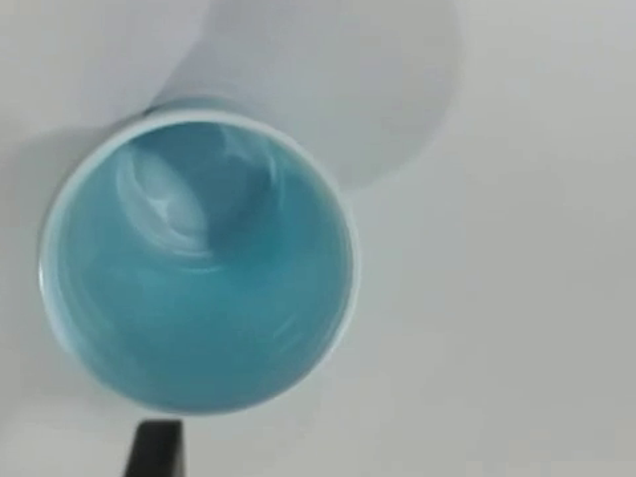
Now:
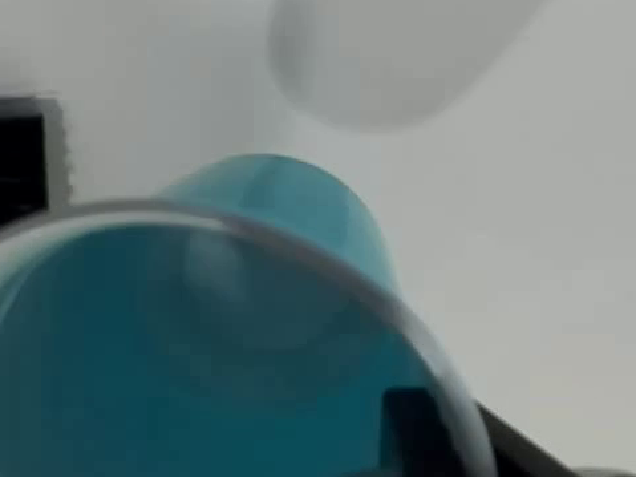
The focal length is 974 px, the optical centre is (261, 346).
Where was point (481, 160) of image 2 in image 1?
out of view
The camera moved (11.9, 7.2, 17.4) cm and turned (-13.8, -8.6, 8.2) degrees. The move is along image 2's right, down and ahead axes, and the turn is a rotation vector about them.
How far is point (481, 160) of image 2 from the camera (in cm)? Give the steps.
Same point in image 1: out of view, so can't triangulate
Estimated depth ≈ 32.9 cm
